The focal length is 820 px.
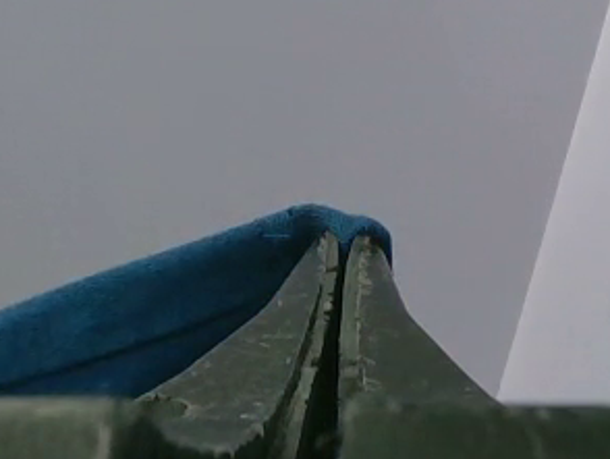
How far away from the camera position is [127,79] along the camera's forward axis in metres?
0.722

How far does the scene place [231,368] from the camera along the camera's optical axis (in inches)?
3.55

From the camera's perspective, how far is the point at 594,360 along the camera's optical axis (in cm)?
70.7

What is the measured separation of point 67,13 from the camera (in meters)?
0.687

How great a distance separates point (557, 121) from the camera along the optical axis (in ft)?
2.509

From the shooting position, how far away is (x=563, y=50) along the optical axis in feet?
2.398

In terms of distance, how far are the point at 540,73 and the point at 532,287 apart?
0.239 meters

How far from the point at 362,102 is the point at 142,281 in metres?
0.617

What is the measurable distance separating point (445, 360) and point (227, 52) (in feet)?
2.132

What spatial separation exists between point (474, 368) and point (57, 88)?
1.697ft

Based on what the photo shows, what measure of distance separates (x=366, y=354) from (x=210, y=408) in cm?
2.1

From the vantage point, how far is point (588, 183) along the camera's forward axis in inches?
30.19

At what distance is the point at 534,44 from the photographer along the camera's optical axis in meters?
0.726

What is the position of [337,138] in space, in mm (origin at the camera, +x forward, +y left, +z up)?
(760, -31, 86)

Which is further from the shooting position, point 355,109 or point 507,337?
point 507,337

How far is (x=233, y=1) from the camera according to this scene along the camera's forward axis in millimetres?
690

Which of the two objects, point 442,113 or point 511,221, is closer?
point 442,113

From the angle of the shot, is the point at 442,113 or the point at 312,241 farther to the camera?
the point at 442,113

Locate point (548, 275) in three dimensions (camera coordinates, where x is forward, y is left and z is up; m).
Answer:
(0.826, -0.250, -0.046)

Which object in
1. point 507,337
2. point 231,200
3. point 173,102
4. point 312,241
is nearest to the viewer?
point 312,241

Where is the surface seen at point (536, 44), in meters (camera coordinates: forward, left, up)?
(0.726, -0.213, 0.170)

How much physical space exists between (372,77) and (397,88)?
1.01 inches

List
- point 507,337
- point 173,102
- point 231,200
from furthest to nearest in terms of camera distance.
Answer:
point 507,337
point 231,200
point 173,102
